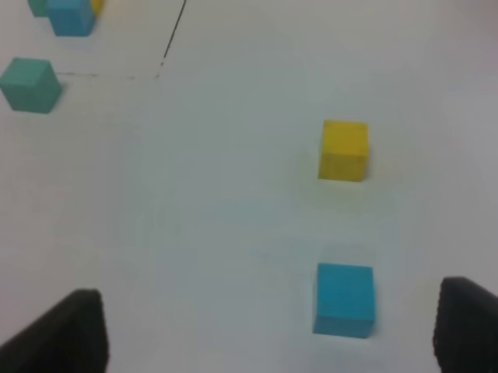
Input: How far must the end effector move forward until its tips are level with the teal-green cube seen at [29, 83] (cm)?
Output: 37.2 cm forward.
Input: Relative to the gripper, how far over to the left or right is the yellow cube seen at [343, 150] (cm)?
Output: It comes to 8.0 cm to the right.
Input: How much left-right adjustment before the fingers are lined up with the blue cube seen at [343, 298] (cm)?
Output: From here, 6.2 cm to the right.
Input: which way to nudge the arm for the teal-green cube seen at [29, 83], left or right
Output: The teal-green cube seen at [29, 83]? left.
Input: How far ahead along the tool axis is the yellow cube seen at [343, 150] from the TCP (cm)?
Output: 29.1 cm.
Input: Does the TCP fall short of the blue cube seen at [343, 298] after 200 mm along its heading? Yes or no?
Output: no
